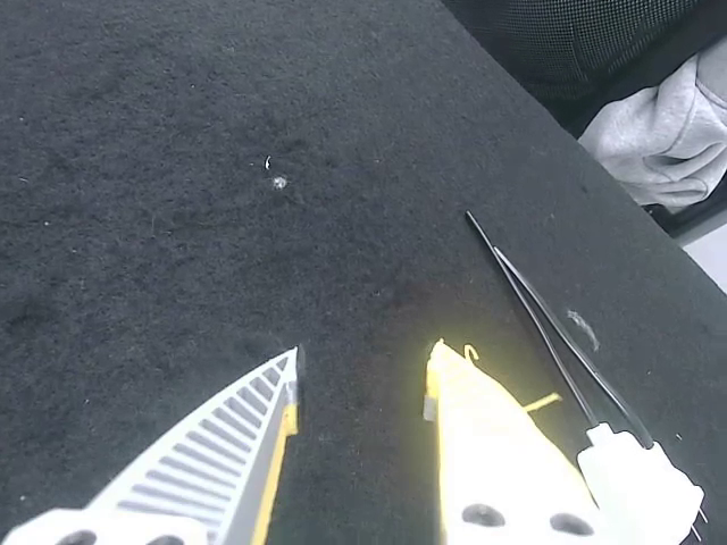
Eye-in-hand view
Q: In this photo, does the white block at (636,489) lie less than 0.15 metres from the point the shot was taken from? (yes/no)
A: no
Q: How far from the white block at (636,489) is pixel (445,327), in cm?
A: Estimated: 10.7 centimetres.
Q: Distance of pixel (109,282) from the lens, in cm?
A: Close to 18.5 centimetres.
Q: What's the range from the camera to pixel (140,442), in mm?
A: I'd estimate 168 millimetres.
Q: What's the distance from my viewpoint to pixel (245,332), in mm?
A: Depth: 199 millimetres.
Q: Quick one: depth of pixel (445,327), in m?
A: The depth is 0.244 metres.
